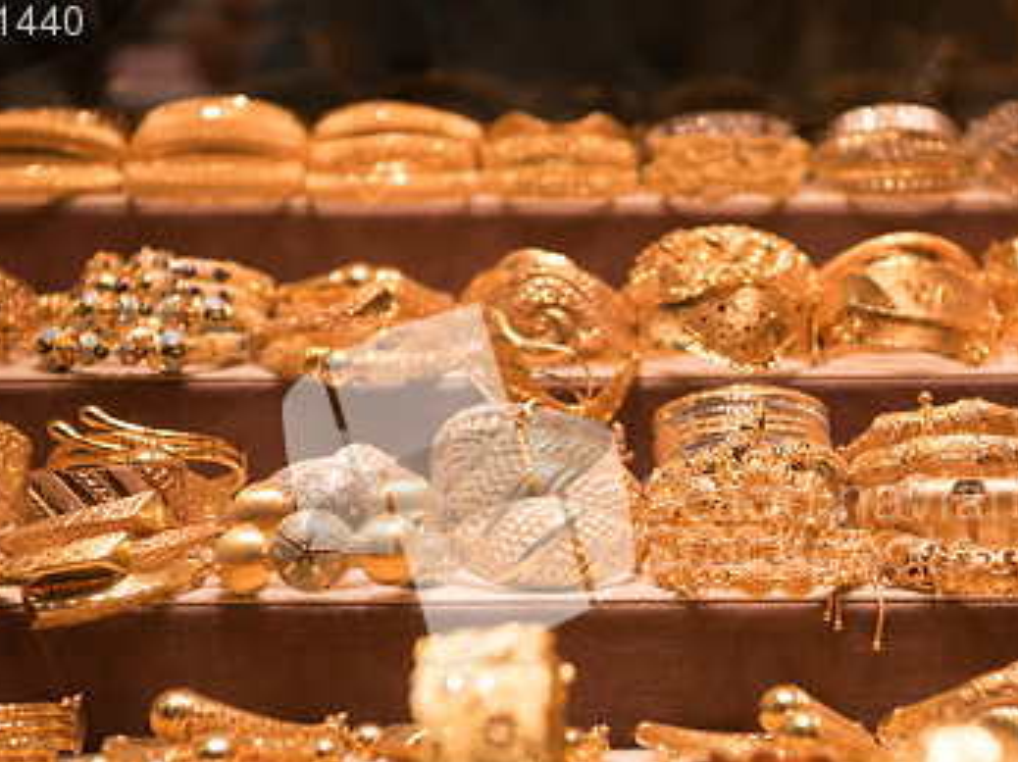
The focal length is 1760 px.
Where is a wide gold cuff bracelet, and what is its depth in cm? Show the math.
Position in the image: (907, 301)
Endpoints: (822, 289), (998, 316)
Size in pixels = √((998 − 822)² + (316 − 289)²) = 178 px
Physical size ≈ 5.9 cm
Depth = focal length × physical size / size in pixels = 1760 × 5.9 / 178 = 58.3 cm
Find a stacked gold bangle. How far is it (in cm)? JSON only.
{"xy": [978, 504], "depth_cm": 48.2}
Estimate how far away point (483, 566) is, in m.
0.49
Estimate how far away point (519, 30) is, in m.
0.69
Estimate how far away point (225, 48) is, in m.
0.65
